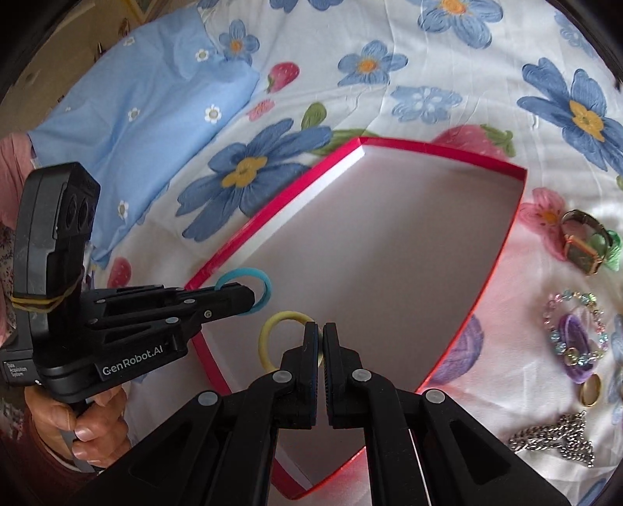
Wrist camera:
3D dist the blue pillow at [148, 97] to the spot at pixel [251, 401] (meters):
0.83
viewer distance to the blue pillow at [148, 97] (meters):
0.45
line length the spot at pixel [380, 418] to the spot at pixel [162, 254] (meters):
0.36
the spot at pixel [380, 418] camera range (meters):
0.06
